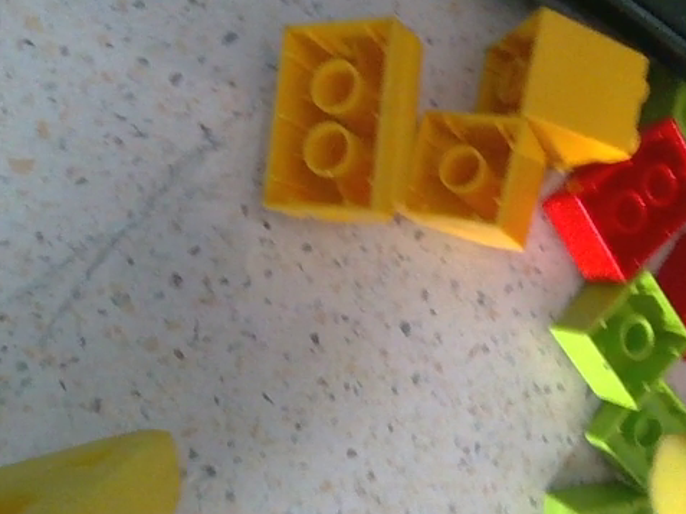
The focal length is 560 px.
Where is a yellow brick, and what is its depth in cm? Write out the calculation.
Position in the image: (345, 105)
Opposite edges: (332, 219), (356, 22)
Span in the image = √((356 - 332)² + (219 - 22)²) = 198 px
True span ≈ 4.8 cm
Depth = focal length · true span / span in the image = 560 · 4.8 / 198 = 13.6 cm
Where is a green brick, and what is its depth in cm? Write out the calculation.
Position in the image: (617, 331)
Opposite edges: (587, 284), (655, 380)
Span in the image = √((655 - 587)² + (380 - 284)²) = 118 px
True span ≈ 3.7 cm
Depth = focal length · true span / span in the image = 560 · 3.7 / 118 = 17.6 cm
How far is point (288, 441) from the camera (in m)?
0.158
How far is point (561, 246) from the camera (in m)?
0.192
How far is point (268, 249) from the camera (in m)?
0.157
